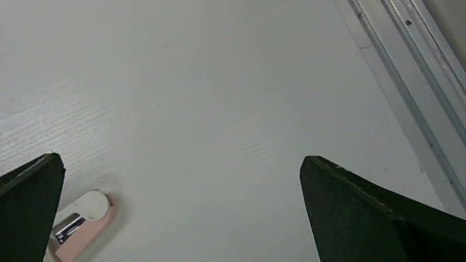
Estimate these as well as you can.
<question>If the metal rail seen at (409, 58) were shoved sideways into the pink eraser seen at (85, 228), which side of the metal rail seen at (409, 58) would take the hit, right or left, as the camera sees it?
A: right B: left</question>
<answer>B</answer>
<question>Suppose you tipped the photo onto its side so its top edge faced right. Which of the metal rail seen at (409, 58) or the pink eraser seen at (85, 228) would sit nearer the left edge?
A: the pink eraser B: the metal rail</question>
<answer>A</answer>
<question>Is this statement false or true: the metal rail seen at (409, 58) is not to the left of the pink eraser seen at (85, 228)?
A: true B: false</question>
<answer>A</answer>
